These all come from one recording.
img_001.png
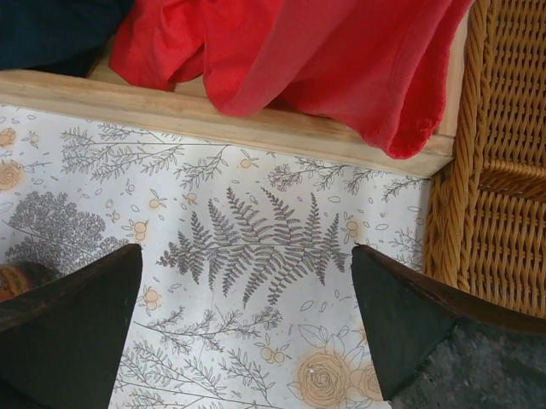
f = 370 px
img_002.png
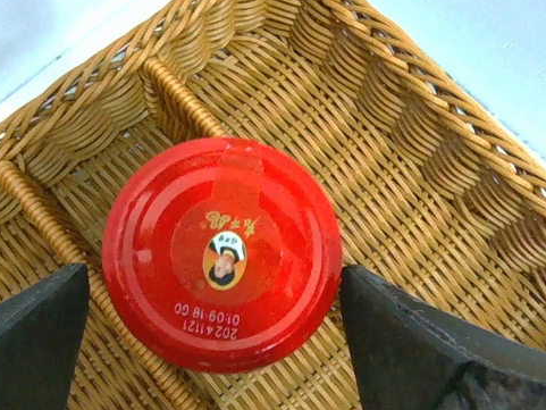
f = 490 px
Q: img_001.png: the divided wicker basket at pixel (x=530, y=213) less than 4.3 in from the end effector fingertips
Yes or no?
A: No
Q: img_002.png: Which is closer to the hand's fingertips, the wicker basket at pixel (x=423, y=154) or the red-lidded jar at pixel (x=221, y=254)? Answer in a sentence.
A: Pretty sure it's the red-lidded jar.
